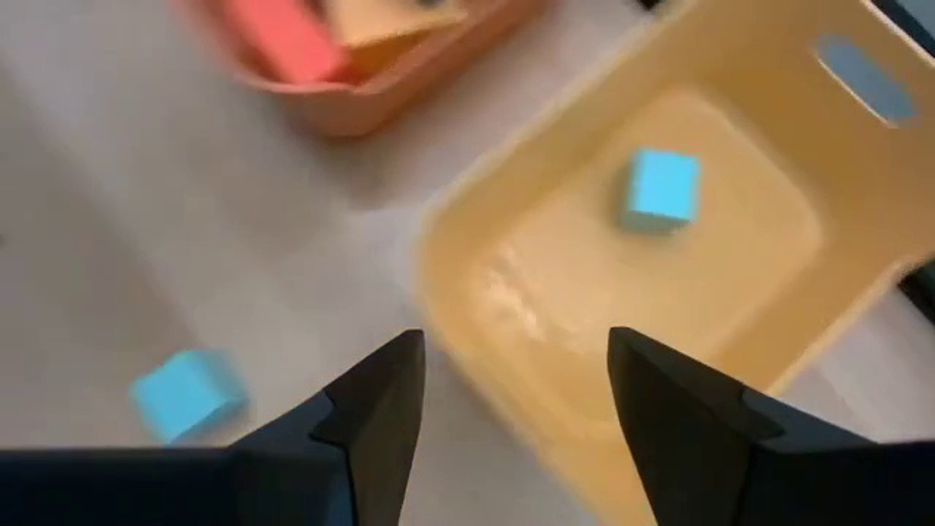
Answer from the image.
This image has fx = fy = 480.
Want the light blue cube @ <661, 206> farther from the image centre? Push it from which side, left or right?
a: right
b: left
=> b
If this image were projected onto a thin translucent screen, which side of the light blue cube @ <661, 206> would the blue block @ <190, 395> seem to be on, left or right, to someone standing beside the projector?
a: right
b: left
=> b
